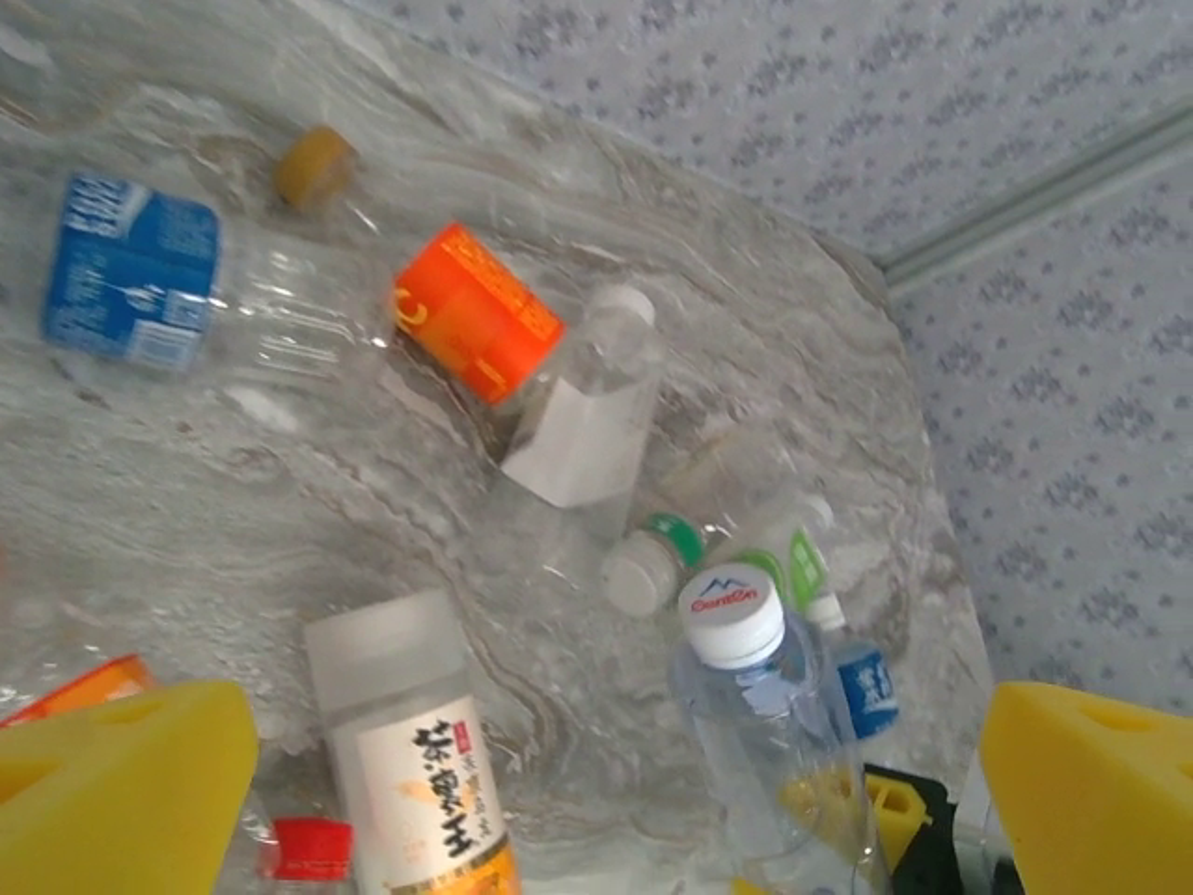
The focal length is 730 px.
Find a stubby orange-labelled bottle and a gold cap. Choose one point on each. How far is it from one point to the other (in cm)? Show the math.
Stubby orange-labelled bottle: at (476, 314), depth: about 34.6 cm
Gold cap: at (314, 165), depth: about 32.9 cm
Difference across the image: about 9.6 cm
Depth difference = 34.6 - 32.9 = 1.7 cm
Total distance = sqrt(difference across the image^2 + depth difference^2) = sqrt(9.6^2 + 1.7^2) = 9.7 cm
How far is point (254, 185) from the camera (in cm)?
35.1
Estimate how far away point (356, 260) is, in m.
0.346
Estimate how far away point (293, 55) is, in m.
0.388
